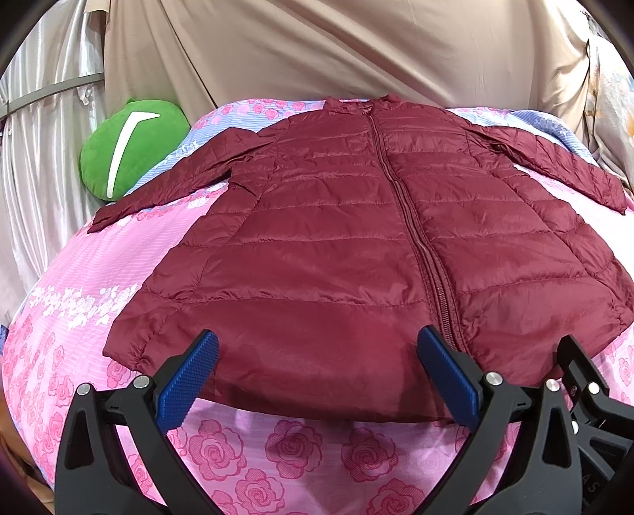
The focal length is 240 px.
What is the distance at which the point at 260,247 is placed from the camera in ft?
0.639

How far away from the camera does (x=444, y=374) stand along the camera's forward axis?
8.2cm

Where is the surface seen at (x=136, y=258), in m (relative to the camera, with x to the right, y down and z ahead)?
(-0.241, -0.002, 0.260)

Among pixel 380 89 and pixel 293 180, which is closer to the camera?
pixel 293 180

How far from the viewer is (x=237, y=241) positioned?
21.5cm

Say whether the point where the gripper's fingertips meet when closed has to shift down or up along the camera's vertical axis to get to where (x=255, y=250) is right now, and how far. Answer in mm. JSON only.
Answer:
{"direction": "up", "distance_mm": 42}

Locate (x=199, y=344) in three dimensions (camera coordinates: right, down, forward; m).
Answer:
(-0.054, 0.039, 0.097)

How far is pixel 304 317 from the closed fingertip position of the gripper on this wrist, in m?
0.013

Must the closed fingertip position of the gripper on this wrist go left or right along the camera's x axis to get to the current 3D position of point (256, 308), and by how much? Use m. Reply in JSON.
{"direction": "left", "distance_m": 0.039}

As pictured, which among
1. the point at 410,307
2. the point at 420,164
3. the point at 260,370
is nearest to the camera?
the point at 260,370

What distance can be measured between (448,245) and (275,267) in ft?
0.426

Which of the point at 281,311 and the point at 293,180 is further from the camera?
the point at 293,180

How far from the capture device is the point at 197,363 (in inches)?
3.56

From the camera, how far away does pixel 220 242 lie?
0.225m

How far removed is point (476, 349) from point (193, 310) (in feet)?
0.598

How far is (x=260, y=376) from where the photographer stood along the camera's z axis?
11.3 centimetres

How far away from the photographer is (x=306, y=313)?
0.144 meters

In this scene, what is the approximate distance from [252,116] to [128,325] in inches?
23.50

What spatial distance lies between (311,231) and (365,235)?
46mm

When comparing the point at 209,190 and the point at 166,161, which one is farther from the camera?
the point at 166,161

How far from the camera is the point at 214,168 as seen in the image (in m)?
0.405

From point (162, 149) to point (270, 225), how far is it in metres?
0.571

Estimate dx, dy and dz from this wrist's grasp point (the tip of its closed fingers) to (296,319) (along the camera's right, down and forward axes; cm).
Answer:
(-1.3, 0.0, 1.0)

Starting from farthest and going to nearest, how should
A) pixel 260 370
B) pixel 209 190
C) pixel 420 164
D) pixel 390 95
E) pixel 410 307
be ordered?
pixel 390 95
pixel 209 190
pixel 420 164
pixel 410 307
pixel 260 370

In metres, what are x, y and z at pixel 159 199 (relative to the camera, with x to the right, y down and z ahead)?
(-0.306, -0.115, 0.390)

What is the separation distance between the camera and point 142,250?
0.272 m

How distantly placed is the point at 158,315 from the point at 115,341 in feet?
0.148
